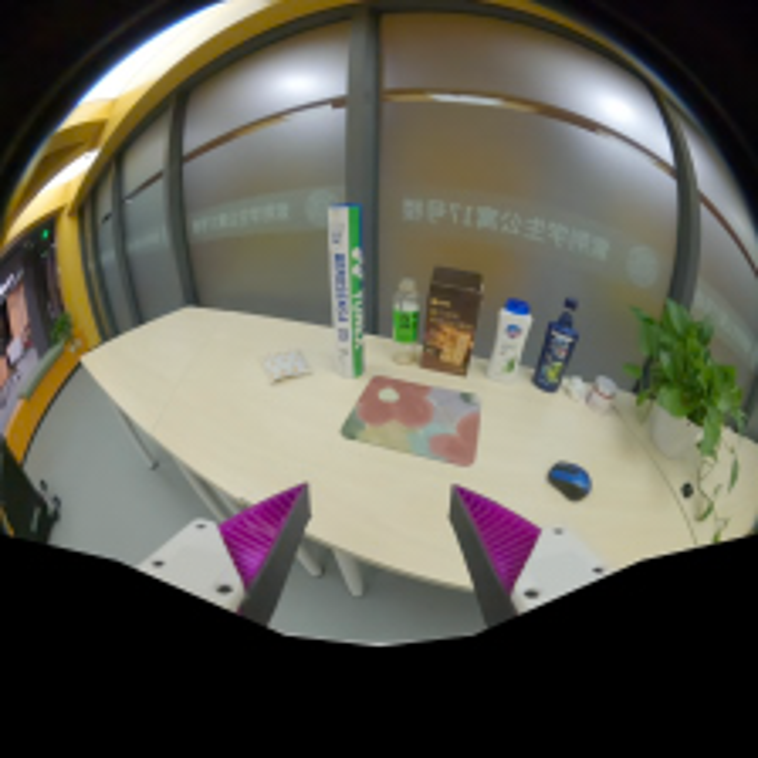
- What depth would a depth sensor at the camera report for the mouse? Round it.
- It's roughly 16 inches from the lens.
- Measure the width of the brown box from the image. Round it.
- About 4 inches.
